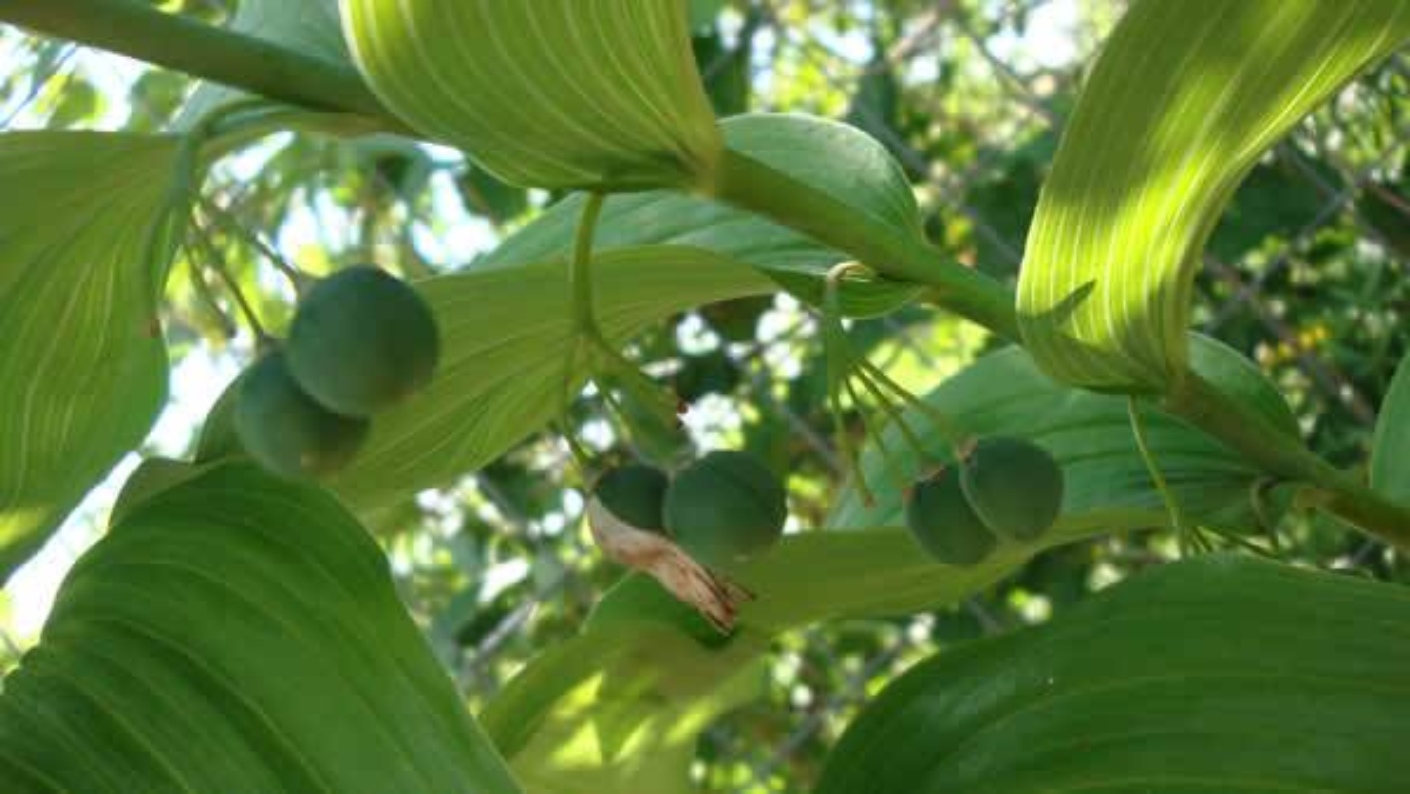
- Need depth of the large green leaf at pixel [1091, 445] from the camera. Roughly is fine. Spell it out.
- ten inches
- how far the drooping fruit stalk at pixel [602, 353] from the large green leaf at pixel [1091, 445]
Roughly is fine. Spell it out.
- three inches
